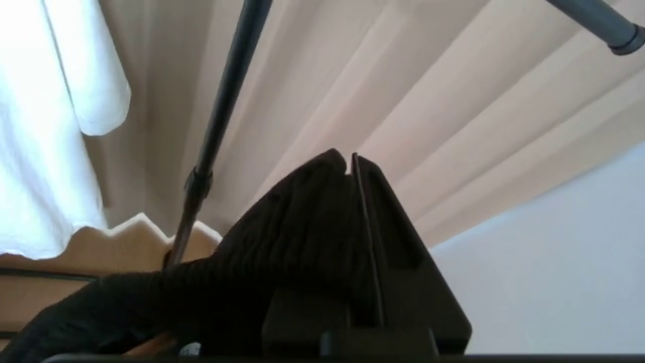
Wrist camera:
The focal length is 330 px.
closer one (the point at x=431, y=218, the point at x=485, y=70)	The point at x=485, y=70
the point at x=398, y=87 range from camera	65 centimeters
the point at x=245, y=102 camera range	74 centimeters
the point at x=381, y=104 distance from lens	69 centimeters
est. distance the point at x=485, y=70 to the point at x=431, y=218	62 centimeters
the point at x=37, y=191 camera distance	55 centimeters
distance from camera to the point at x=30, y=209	57 centimeters
